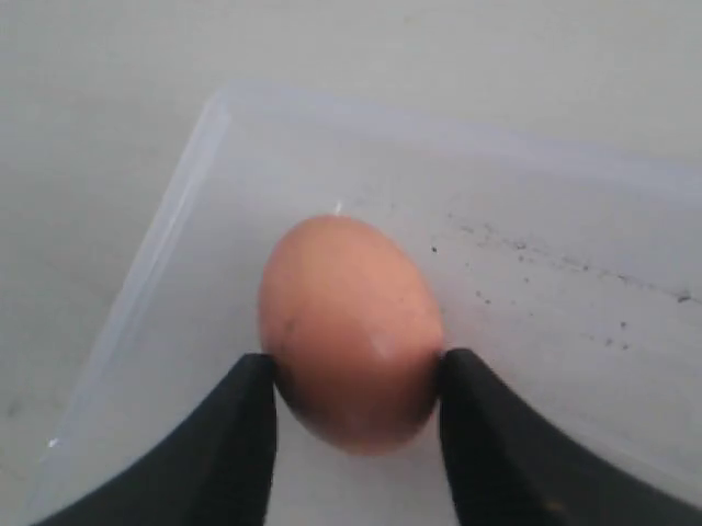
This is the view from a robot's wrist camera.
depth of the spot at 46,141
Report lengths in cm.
roughly 25.0cm

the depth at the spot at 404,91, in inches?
roughly 6.9in

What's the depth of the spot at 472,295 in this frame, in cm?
roughly 14.9cm

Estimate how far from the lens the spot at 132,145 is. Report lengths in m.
roughly 0.225m

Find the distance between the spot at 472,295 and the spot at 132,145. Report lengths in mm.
roughly 155mm

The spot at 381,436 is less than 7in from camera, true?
yes

